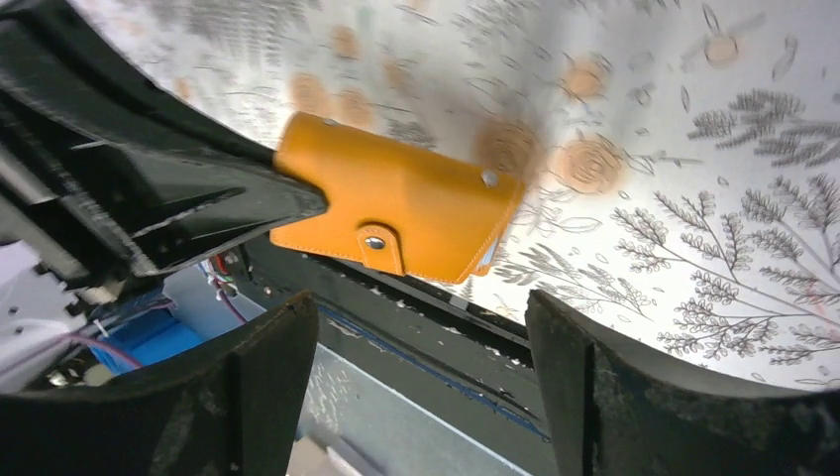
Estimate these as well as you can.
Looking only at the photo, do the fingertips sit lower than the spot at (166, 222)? Yes
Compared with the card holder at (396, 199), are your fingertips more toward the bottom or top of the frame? Bottom
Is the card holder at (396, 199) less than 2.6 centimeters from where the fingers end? No
